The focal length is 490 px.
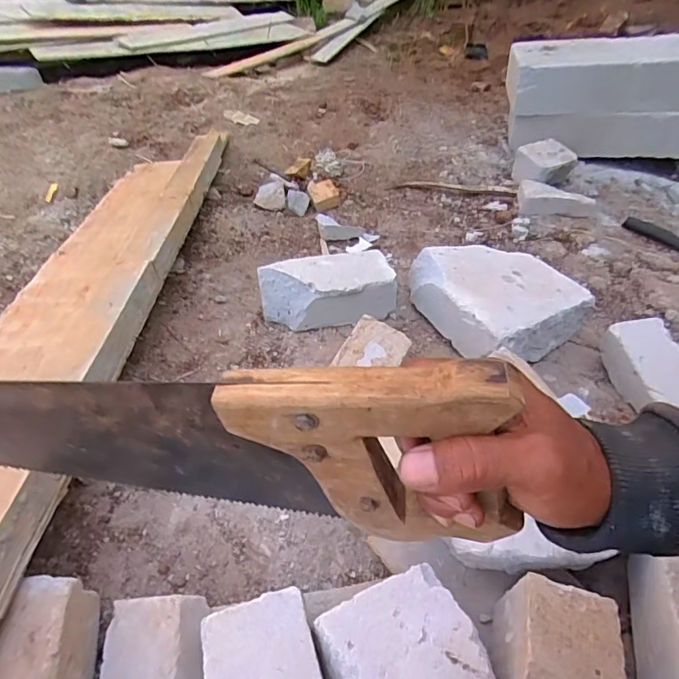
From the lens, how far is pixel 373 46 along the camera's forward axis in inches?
85.55

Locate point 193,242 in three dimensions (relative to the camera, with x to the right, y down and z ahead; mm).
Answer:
(-280, -187, 935)

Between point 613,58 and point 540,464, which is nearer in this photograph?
point 540,464

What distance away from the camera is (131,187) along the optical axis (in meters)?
0.984

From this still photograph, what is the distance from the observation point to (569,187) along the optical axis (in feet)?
3.469

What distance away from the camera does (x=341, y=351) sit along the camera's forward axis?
597 millimetres

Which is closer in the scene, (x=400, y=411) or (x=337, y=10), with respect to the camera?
(x=400, y=411)

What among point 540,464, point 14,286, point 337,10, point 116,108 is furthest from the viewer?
point 337,10

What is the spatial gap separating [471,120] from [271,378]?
1360 mm

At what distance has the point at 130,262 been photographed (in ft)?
2.231

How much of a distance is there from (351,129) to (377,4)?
52.13 inches

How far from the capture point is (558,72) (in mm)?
1000

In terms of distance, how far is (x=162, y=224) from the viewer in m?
0.762

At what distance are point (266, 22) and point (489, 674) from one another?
2.303 meters

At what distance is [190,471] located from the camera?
287 millimetres

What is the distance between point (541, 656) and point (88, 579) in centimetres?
41.1

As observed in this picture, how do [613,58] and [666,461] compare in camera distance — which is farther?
[613,58]

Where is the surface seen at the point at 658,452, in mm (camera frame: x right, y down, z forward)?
(152, 54, 232)

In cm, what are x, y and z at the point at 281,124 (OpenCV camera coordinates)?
(-15.7, -58.6, 132.5)

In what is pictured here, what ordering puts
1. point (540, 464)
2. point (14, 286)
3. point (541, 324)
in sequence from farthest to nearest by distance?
point (14, 286) > point (541, 324) > point (540, 464)

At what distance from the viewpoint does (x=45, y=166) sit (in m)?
1.058

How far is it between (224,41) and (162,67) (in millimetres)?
310

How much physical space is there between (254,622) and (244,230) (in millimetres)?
746
